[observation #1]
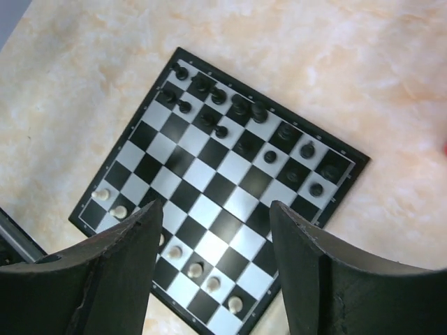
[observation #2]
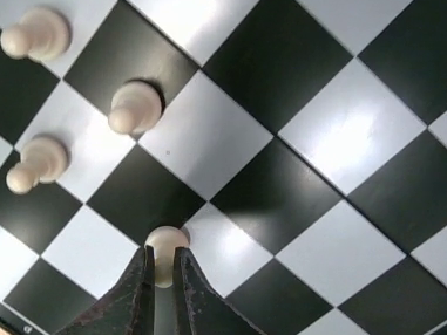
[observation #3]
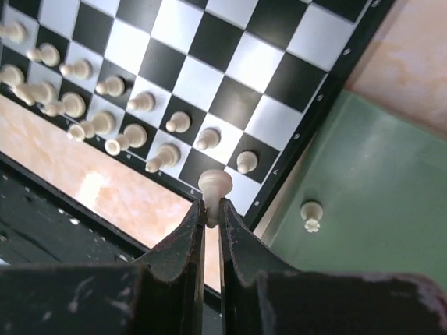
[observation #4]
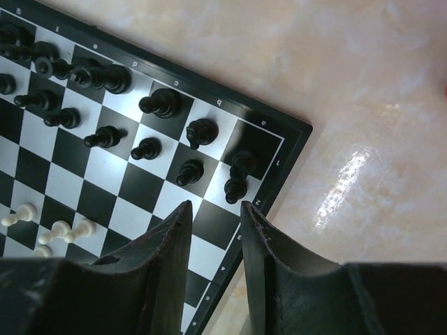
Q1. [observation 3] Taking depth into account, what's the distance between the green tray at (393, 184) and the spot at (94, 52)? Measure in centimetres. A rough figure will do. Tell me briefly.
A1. My estimate is 26 centimeters.

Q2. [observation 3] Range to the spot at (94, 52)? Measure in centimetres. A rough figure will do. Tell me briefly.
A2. I'd say 24 centimeters.

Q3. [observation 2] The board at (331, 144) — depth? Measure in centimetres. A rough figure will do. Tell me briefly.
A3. About 15 centimeters from the camera.

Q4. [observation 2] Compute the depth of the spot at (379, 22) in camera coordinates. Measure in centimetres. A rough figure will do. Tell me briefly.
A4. 14 centimeters or so.

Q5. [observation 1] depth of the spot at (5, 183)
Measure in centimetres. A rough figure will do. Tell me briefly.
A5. Around 43 centimeters.

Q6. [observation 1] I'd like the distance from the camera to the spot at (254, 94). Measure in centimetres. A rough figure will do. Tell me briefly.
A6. 34 centimeters, roughly.

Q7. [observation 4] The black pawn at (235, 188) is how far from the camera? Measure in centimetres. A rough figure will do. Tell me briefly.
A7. It's 19 centimeters away.

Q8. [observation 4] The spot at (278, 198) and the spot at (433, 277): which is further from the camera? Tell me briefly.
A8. The spot at (278, 198) lies farther out.

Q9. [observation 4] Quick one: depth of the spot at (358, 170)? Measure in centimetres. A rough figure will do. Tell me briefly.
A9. That's 19 centimeters.

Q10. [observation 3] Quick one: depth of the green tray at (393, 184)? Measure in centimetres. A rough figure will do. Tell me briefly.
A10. It's about 23 centimeters away.

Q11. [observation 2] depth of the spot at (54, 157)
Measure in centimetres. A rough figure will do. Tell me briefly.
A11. About 15 centimeters from the camera.

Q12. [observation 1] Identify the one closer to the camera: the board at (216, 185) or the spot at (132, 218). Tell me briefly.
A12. The spot at (132, 218) is closest.

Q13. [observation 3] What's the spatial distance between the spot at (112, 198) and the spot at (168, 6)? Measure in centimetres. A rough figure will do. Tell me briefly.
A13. Approximately 19 centimeters.

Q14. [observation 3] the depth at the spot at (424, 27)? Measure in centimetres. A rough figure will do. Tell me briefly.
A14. I'd say 20 centimeters.

